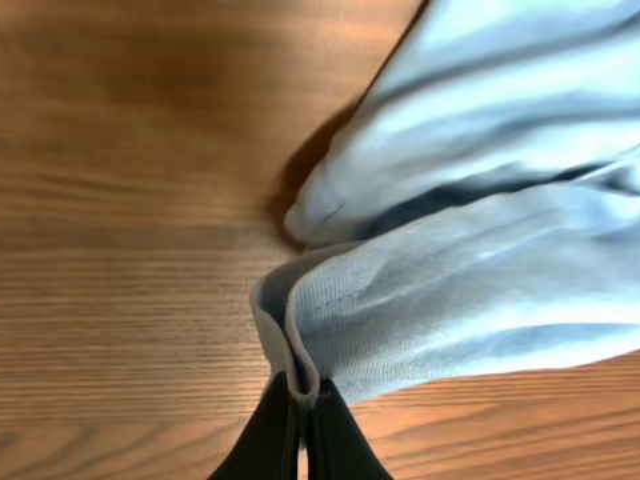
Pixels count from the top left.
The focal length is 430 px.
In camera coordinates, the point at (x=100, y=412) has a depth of 17.2 cm.
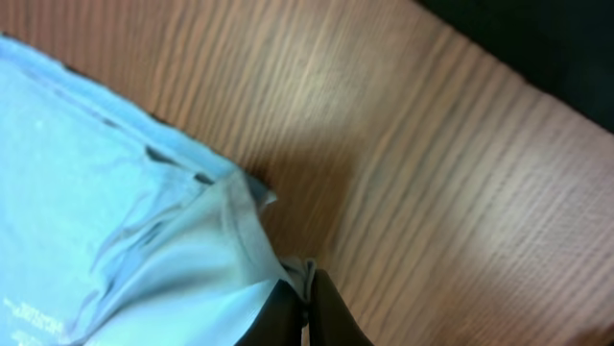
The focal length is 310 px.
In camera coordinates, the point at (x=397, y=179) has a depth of 20.6 cm.
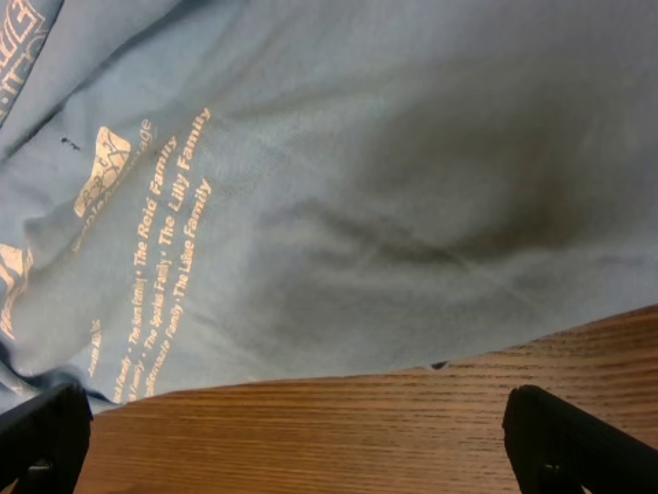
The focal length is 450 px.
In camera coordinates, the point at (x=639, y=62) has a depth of 13.0 cm.
